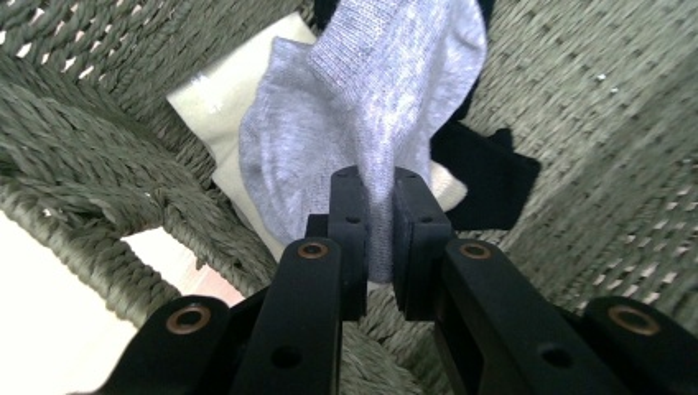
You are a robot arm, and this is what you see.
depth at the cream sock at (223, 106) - 0.17 metres
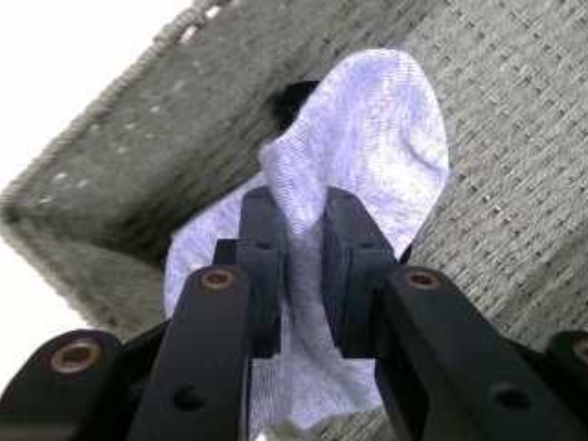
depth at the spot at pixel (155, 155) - 0.22 metres
